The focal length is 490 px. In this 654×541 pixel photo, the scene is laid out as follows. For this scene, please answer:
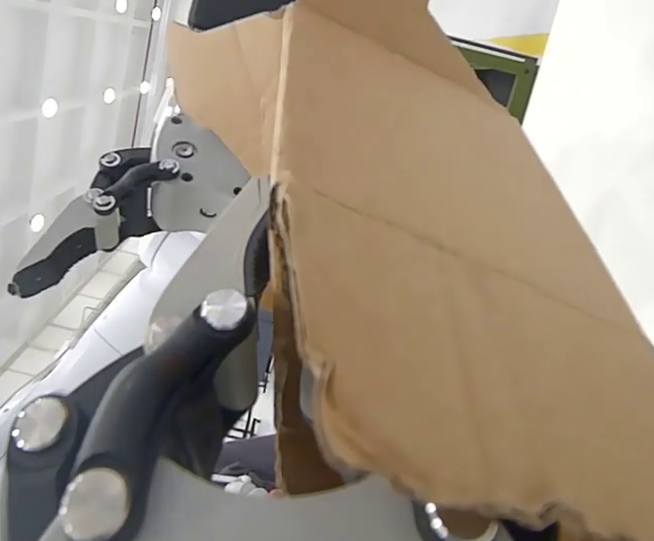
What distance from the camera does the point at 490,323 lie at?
7.7 cm

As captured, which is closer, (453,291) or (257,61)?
(453,291)

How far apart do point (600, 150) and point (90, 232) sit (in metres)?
0.490

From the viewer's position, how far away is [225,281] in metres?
0.095

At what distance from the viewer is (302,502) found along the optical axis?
0.217 ft

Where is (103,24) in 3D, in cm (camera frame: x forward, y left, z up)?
(632.3, 331.3, 356.4)

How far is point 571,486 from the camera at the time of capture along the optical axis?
70 mm

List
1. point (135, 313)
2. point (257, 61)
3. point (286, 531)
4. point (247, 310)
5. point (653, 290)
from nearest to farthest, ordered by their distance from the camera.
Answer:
point (286, 531) → point (247, 310) → point (257, 61) → point (653, 290) → point (135, 313)

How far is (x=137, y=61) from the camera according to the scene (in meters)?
7.224

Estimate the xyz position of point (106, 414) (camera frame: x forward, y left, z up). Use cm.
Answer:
(7.1, 3.1, -2.0)

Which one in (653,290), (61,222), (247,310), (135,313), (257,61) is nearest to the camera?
(247,310)

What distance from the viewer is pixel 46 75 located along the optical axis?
553.9 centimetres

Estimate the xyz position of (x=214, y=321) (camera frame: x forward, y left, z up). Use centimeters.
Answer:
(8.3, 1.9, -0.8)

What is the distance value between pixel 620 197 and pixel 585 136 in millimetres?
94

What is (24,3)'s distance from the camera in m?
4.808

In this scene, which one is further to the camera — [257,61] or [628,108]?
[628,108]

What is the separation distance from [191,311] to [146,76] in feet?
28.412

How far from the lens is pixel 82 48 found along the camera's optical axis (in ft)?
19.818

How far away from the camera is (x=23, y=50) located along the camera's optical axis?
16.570 ft

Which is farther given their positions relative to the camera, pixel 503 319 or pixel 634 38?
pixel 634 38

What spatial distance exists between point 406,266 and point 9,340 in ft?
23.915

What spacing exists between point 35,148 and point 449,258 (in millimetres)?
6881
